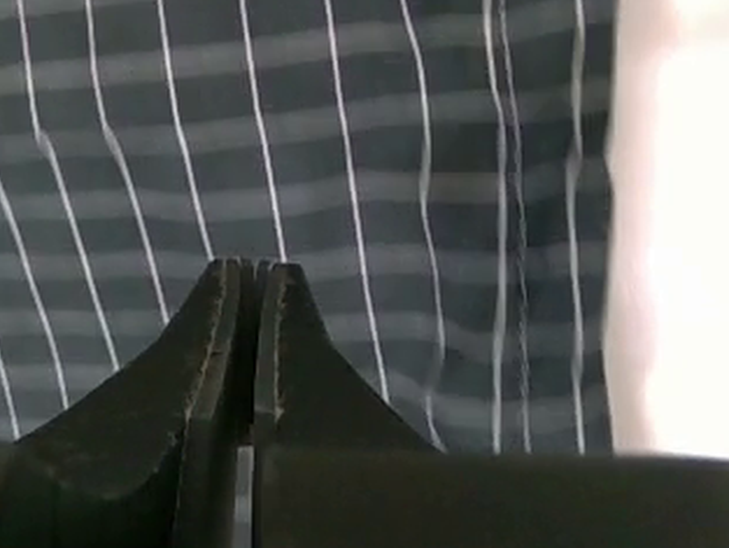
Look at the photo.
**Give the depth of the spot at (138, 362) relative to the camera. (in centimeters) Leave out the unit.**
10.1

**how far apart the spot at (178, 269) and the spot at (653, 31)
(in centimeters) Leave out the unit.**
11.3

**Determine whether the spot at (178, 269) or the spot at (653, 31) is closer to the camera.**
spot at (653, 31)

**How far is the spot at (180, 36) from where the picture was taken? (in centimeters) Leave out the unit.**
18.2

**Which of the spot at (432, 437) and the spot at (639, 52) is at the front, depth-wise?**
spot at (639, 52)

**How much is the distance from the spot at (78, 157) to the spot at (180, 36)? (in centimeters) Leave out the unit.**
3.9

